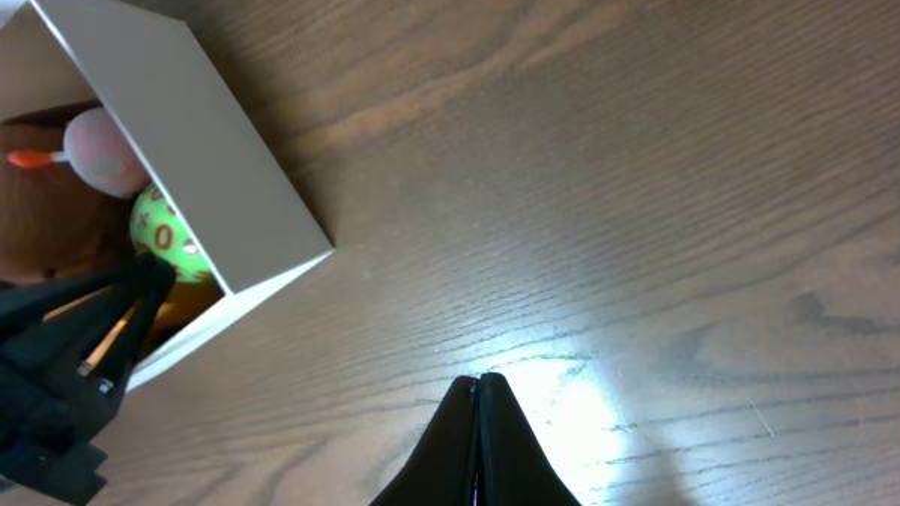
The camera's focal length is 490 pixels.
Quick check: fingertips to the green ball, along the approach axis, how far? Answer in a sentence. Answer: The forward distance from the fingertips along the gripper's axis to the green ball is 6.6 inches.
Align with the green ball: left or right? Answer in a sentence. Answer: Relative to my fingers, the green ball is on my left.
